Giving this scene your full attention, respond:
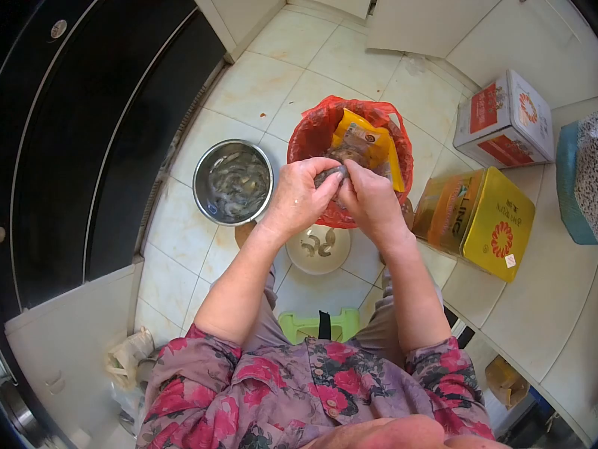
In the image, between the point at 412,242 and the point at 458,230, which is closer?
the point at 412,242

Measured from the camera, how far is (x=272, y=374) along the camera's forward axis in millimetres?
251

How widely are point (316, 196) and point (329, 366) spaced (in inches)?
9.61

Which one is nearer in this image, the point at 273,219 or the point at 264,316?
the point at 273,219

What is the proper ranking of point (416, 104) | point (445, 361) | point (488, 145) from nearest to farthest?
1. point (445, 361)
2. point (488, 145)
3. point (416, 104)

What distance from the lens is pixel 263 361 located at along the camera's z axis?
10.89 inches

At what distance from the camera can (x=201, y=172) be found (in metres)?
0.775

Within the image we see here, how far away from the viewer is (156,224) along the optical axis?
83.9 centimetres

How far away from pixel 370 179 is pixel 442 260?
2.352 feet

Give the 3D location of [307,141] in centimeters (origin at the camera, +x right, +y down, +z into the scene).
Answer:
(1.8, -19.3, 51.3)

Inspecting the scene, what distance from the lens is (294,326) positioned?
28.94 inches

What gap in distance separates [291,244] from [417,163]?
0.553 m

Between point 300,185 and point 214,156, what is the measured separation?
616 millimetres

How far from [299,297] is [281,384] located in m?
0.549

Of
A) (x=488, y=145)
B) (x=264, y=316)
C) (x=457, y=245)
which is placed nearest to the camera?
(x=264, y=316)

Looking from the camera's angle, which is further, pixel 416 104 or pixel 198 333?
pixel 416 104

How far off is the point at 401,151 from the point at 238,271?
42.3cm

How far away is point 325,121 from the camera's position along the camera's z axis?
1.630 feet

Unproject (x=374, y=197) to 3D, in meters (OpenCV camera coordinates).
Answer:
(0.091, -0.033, 0.268)

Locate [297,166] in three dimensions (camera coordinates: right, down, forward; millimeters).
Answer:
(-2, -68, 268)

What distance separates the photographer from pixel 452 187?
0.548 m

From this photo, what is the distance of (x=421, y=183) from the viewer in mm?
752

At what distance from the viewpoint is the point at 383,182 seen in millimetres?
273
